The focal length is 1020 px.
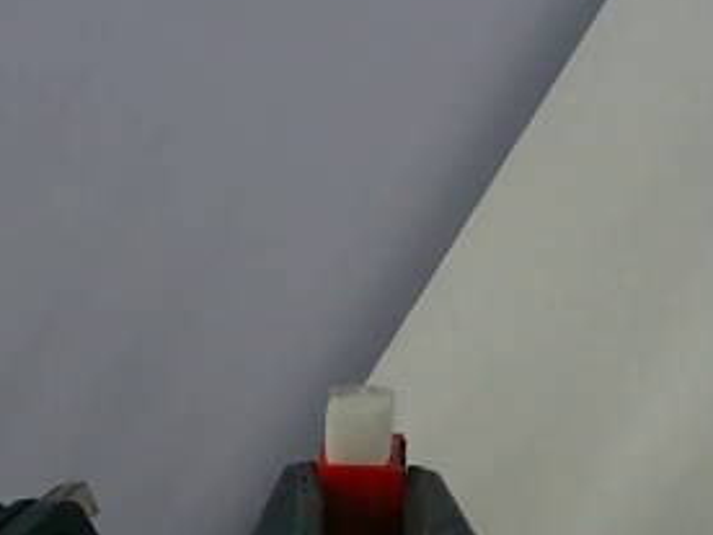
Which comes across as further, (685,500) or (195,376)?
(195,376)

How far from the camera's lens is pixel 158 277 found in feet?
2.121

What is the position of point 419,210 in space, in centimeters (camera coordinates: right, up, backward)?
(4.5, 3.9, -71.6)

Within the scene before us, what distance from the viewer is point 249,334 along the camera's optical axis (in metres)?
0.682

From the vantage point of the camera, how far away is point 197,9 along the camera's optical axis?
0.621 m

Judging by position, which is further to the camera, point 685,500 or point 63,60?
point 63,60

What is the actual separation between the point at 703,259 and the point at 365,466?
0.421 m

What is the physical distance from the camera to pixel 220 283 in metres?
0.665

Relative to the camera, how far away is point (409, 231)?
71.6cm

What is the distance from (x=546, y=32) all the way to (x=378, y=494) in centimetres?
63.9

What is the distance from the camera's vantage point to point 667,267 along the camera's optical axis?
532 mm

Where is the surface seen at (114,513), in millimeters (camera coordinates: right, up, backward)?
(-162, -165, -670)

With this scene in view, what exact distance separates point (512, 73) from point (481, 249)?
139 millimetres

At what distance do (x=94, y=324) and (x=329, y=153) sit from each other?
18.8 cm

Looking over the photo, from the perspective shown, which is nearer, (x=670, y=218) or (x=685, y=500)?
(x=685, y=500)

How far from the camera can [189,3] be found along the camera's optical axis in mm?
618

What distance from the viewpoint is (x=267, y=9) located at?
0.639 metres

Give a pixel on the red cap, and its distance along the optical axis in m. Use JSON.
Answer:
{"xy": [362, 520], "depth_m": 0.133}
